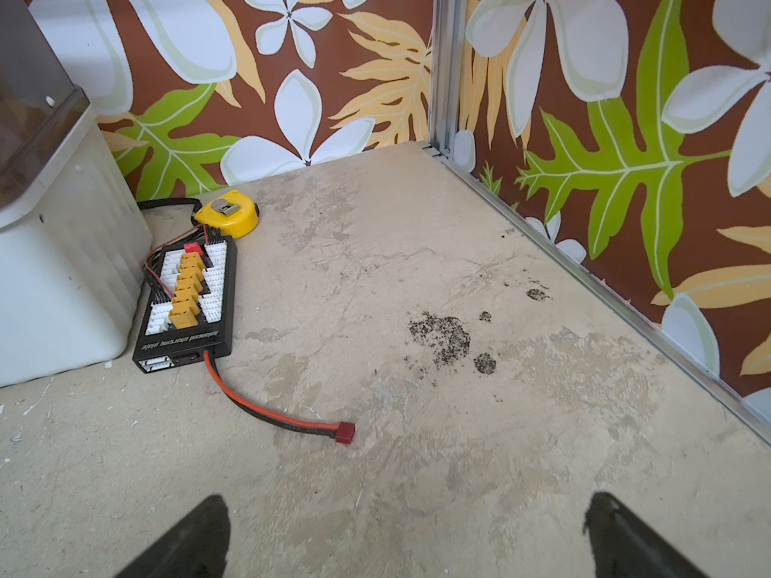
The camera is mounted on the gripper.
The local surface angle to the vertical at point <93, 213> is 2°.
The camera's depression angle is 44°.
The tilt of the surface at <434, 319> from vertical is 90°.
